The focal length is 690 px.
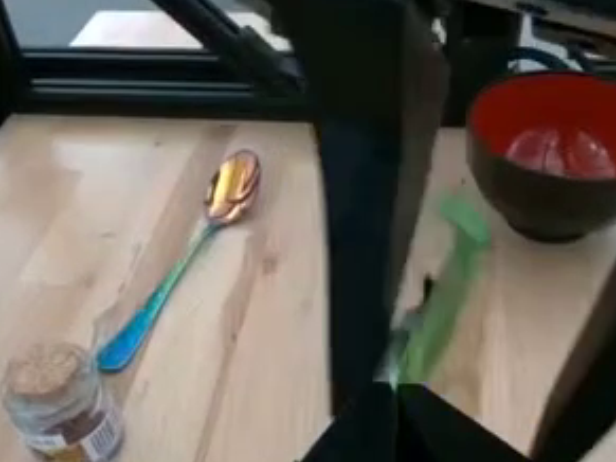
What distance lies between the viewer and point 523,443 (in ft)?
0.986

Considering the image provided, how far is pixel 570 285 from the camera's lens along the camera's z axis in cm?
37.5

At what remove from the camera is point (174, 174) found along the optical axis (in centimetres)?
47.9

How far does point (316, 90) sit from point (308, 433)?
235 millimetres

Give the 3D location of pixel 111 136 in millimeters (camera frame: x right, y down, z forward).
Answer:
(-146, -69, 519)

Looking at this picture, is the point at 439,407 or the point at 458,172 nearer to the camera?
the point at 439,407

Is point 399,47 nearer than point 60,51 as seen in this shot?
Yes

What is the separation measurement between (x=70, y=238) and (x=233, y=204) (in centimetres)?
10.4

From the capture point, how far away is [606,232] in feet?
1.337

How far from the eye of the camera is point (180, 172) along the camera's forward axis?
47.9 centimetres

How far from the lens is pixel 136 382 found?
1.120 ft

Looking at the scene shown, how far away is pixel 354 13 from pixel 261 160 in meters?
0.391

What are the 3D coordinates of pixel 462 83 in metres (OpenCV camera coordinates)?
(0.104, -0.098, 0.469)

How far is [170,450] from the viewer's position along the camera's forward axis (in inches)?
12.22

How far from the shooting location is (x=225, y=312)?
0.375 metres

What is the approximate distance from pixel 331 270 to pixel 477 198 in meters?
0.340

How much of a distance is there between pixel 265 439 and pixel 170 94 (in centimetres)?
30.2

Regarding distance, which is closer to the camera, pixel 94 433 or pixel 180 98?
pixel 94 433

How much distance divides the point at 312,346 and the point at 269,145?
0.192 metres

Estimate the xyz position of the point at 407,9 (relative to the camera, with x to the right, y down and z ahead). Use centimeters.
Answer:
(1.4, -3.0, 9.7)

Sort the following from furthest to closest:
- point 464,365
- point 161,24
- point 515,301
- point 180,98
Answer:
1. point 161,24
2. point 180,98
3. point 515,301
4. point 464,365

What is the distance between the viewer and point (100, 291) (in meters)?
0.394

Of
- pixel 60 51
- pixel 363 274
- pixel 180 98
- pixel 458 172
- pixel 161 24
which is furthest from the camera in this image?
pixel 161 24
